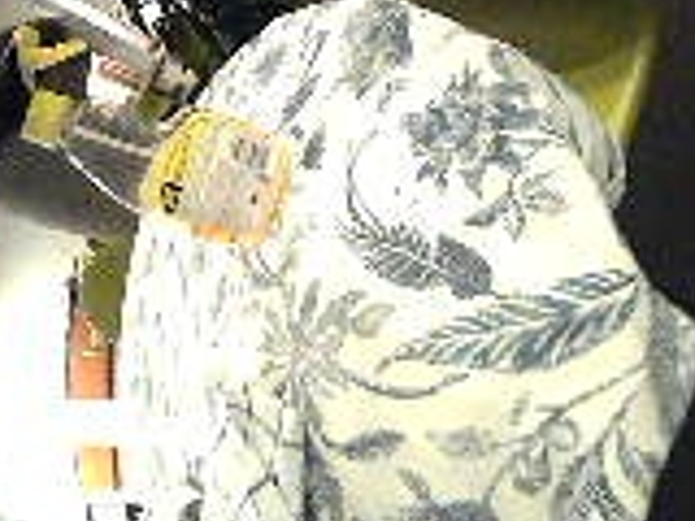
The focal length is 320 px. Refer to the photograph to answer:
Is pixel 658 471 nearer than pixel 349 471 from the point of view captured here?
Yes

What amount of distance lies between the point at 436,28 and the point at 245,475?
33.7 cm

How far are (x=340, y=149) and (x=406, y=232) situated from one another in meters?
0.089

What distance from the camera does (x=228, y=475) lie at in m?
0.229

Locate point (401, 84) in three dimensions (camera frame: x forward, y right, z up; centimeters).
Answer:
(19.1, 3.2, 11.4)

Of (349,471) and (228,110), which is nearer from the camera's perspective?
(349,471)

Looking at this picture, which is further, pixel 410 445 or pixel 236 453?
pixel 236 453

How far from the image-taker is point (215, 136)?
8.60 inches

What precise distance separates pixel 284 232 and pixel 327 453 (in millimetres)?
159

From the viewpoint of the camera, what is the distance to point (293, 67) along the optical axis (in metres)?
0.304

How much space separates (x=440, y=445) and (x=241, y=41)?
178.0cm

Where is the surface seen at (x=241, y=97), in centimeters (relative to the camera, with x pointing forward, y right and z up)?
(39.3, -14.6, 20.8)

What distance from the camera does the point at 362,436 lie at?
0.562 feet

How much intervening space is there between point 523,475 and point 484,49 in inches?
8.48

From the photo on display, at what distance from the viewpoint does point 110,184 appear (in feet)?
0.642

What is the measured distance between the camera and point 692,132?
1.822ft

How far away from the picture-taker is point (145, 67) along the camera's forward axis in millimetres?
2909

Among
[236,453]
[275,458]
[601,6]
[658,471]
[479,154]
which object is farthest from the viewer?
[601,6]

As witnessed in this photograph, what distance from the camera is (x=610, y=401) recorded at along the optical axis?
92mm

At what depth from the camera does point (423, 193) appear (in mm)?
166

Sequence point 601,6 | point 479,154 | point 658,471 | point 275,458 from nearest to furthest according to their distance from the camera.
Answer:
1. point 658,471
2. point 479,154
3. point 275,458
4. point 601,6

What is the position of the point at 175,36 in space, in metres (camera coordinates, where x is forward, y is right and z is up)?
(1.432, -0.979, 1.156)

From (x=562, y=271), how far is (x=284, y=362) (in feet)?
0.612
